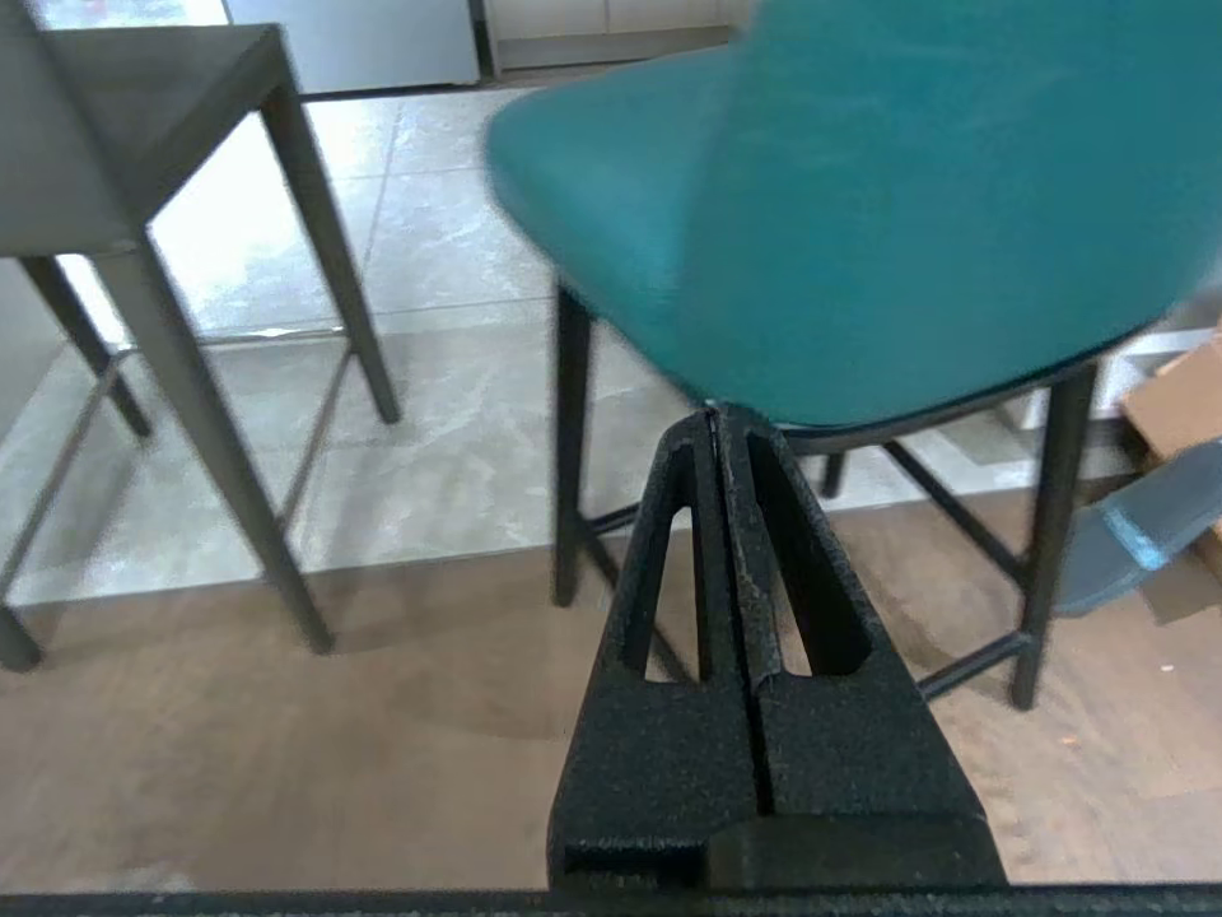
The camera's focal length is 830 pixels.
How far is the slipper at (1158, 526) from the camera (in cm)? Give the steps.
True span ≈ 9.9 cm
Opposite edges: (1133, 482), (1174, 555)
Span in the image = √((1174 - 1133)² + (555 - 482)²) = 84 px
Distance from the camera = focal length · true span / span in the image = 830 · 9.9 / 84 = 97.8 cm
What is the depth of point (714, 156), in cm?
33.7
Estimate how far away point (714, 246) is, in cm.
36.6
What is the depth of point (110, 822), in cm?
85.6
